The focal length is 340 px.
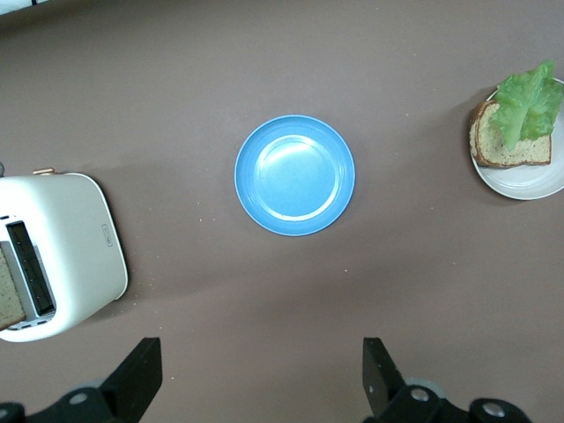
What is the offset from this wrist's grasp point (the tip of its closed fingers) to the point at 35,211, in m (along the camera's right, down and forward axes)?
(-0.313, -0.068, 0.275)

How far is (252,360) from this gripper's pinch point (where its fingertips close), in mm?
513

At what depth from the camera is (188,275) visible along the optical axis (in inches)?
24.10

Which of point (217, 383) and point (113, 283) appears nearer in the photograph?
point (113, 283)

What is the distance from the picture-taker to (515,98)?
52.1 centimetres

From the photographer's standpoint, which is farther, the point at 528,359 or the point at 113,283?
the point at 528,359

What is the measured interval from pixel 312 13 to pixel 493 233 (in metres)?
0.49

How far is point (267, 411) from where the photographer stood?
642 millimetres

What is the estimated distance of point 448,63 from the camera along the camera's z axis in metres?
0.56

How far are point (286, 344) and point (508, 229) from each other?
445mm

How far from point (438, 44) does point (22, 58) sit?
2.283 ft

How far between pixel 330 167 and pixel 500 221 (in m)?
0.32

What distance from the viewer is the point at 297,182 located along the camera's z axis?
0.58 m

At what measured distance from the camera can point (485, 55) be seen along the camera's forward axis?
56.3cm

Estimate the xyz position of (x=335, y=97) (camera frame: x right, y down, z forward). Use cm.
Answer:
(8.5, -19.8, 57.3)

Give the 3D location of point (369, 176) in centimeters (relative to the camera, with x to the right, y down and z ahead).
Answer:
(14.6, -6.7, 58.8)

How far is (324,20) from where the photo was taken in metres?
0.56

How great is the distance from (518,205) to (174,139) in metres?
0.61

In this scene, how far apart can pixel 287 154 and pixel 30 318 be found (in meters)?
0.44

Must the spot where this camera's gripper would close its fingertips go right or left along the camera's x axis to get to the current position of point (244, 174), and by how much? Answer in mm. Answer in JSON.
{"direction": "left", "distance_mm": 57}

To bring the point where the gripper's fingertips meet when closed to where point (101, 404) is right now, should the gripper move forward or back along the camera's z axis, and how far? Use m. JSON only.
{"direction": "back", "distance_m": 0.063}

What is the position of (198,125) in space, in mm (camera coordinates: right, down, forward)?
(-147, -153, 581)

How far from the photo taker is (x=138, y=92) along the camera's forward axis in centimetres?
57.5

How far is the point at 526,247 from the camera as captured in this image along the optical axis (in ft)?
1.97
